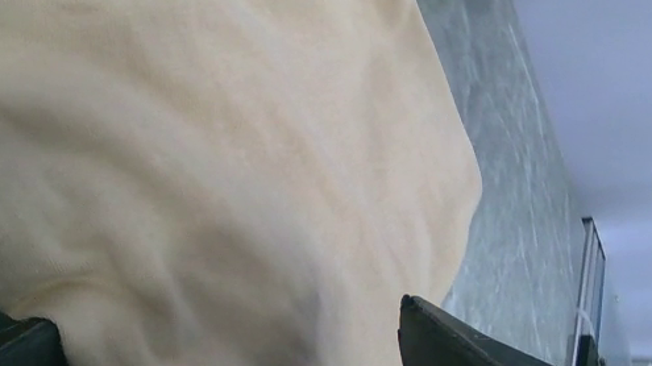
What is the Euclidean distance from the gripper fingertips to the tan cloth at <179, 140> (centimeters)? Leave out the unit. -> 5.1
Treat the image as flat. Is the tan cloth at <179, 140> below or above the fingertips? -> above
